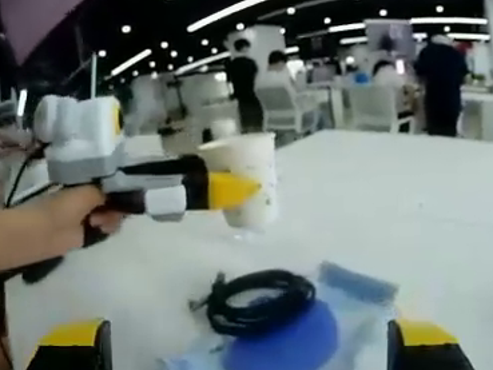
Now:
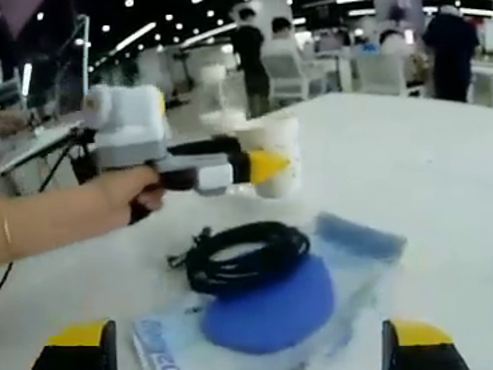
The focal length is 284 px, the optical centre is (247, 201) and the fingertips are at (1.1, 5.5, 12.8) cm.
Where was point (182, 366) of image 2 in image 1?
out of view
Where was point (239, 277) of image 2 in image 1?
[256, 321]
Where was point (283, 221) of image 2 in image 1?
[289, 269]
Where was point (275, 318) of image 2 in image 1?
[289, 355]
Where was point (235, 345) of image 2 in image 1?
out of view
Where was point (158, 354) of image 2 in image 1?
out of view
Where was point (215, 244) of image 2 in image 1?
[230, 289]
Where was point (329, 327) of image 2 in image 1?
[334, 362]
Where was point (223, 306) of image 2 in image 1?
[243, 345]
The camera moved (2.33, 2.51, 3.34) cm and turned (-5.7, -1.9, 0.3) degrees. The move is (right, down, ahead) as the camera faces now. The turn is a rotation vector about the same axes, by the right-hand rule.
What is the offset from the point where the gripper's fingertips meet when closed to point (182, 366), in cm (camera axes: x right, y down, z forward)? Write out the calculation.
In image 1: out of view, so can't triangulate
Depth by eye ~ 16.4 cm
Right of the camera ~ -4.4 cm
Down from the camera ~ 11.1 cm
From the fingertips = (right, down, depth) - fingertips = (-4.4, 11.1, 16.4) - (1.1, 5.5, 12.8) = (-5.5, 5.6, 3.6) cm
Between the fingers? no
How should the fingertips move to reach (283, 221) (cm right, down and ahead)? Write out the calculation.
In image 1: (289, 269)
Lens distortion: too large to triangulate
Depth by eye ~ 31.4 cm
Right of the camera = (x - centre x) * depth / focal length = (283 - 247) * 31.4 / 284 = 4.0 cm
Down from the camera = (y - centre y) * depth / focal length = (221 - 201) * 31.4 / 284 = 2.2 cm
From the fingertips = (right, down, depth) - fingertips = (4.0, 2.2, 31.4) - (1.1, 5.5, 12.8) = (2.9, -3.3, 18.6) cm
Between the fingers? no
